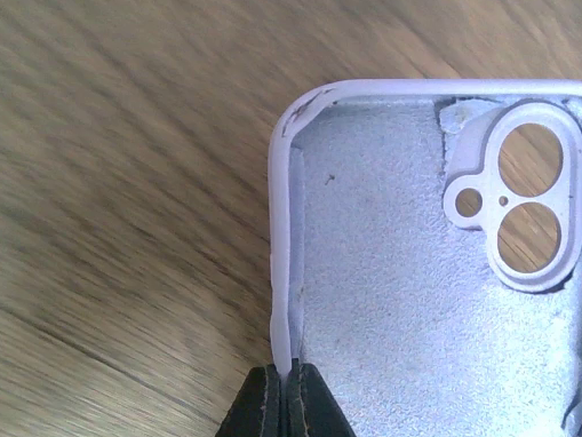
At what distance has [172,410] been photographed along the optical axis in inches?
4.64

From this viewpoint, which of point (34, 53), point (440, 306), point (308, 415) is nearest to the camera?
point (308, 415)

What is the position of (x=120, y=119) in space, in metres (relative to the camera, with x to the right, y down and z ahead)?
(-0.041, -0.024, 0.107)

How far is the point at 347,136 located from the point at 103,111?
5.8cm

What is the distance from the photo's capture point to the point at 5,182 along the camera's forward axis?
0.317ft

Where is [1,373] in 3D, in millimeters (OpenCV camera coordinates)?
(-66, 35, 99)

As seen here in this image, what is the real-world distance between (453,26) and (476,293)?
0.090m

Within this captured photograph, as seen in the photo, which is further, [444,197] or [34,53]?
[444,197]

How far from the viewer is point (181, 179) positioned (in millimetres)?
115

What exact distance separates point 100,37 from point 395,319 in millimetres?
99

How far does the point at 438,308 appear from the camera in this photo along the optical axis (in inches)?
4.68

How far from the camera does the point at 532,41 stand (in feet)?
0.557

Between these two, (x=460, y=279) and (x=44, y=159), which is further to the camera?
(x=460, y=279)

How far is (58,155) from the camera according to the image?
0.101 meters

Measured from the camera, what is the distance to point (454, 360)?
0.121m

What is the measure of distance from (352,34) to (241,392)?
0.106 meters

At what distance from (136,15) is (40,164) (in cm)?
4.2

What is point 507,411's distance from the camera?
0.416ft

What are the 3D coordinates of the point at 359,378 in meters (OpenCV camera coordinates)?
(0.017, 0.040, 0.111)

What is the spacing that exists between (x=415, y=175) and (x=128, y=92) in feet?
0.243

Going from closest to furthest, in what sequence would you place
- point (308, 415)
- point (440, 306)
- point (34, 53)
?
point (308, 415)
point (34, 53)
point (440, 306)

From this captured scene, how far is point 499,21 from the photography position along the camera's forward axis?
162mm
